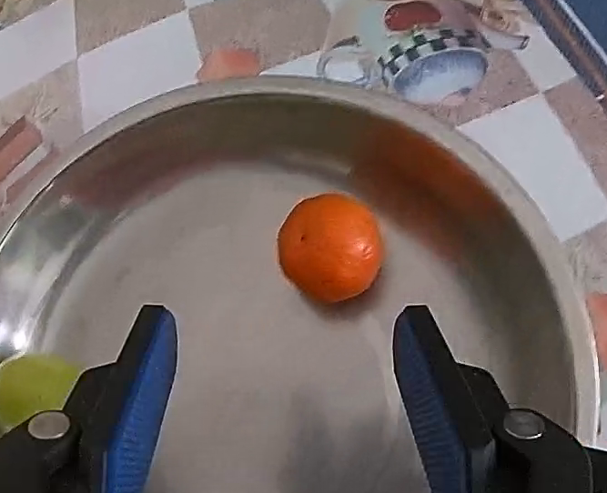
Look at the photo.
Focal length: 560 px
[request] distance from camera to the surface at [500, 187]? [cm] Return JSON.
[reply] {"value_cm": 17.1}
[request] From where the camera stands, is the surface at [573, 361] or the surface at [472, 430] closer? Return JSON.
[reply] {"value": "surface at [472, 430]"}
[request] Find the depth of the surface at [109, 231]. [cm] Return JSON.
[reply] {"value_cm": 22.7}
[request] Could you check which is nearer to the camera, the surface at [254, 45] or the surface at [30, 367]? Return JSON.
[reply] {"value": "surface at [30, 367]"}
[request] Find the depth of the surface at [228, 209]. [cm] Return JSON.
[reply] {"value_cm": 22.4}
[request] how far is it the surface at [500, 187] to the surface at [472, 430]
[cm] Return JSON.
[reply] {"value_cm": 10.9}
